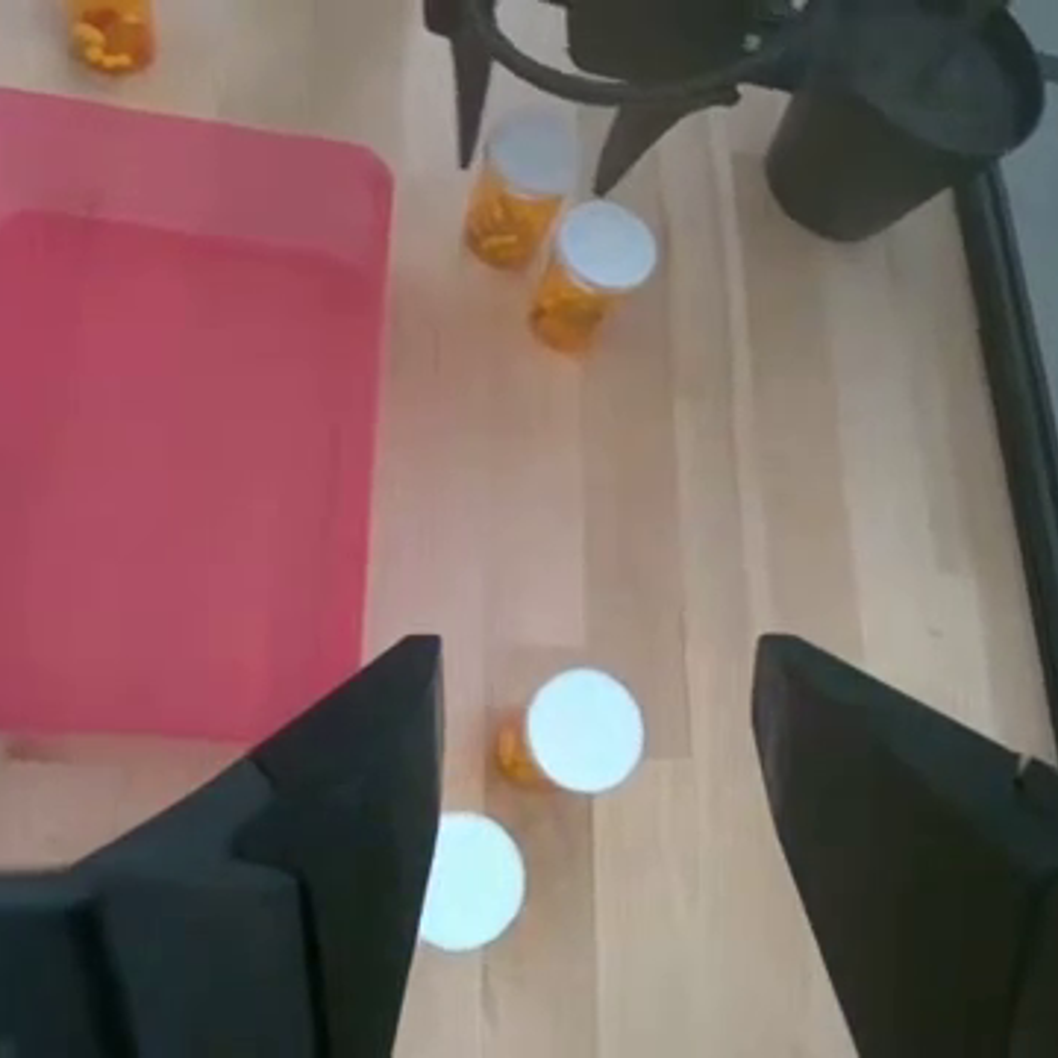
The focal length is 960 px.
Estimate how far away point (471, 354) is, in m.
0.465
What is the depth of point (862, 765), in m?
0.080
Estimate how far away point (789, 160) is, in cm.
51.3
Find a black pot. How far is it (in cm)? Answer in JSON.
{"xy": [865, 157], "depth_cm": 46.8}
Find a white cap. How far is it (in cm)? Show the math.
Position in the image: (474, 886)
Endpoints: (463, 950), (489, 818)
Apparent span = sqrt((489 - 463)^2 + (950 - 818)^2) = 135 px
True span: about 4.4 cm
Distance from the camera = focal length * true span / apparent span = 960 * 4.4 / 135 = 31.3 cm
